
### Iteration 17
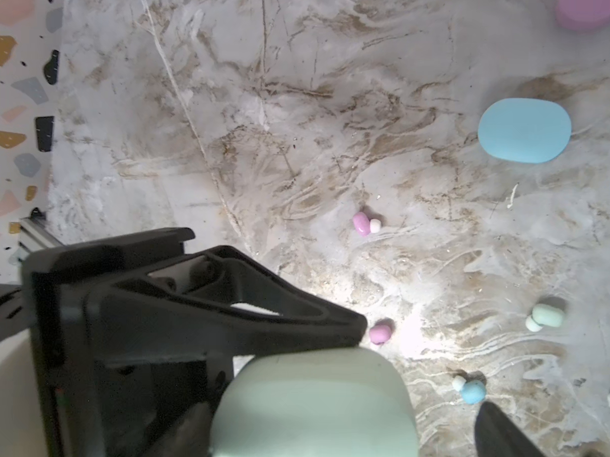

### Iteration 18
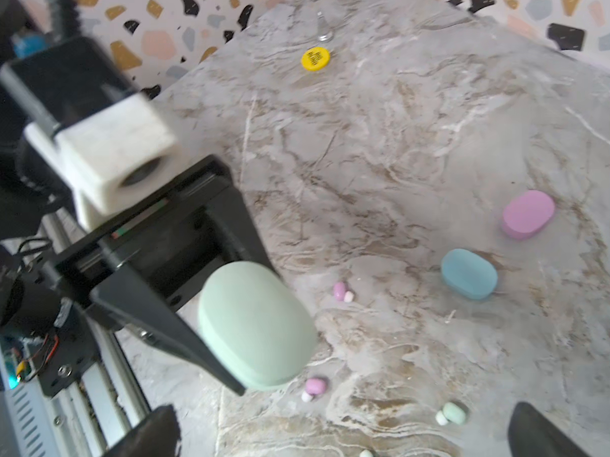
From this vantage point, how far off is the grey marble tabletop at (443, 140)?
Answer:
Approximately 45.3 cm.
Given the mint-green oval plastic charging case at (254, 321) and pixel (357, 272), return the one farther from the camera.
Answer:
Pixel (357, 272).
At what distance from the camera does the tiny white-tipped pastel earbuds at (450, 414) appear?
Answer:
Approximately 30.7 cm.
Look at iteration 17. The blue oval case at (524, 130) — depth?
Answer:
Approximately 22.1 cm.
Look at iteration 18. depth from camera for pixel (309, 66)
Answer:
Approximately 58.4 cm.
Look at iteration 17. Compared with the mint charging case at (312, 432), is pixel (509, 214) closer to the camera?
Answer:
No.
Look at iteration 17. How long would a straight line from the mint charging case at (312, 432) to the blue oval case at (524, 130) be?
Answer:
Approximately 23.1 cm.
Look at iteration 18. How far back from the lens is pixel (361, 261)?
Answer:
Approximately 41.2 cm.
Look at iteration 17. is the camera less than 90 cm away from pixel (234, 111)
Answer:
Yes.
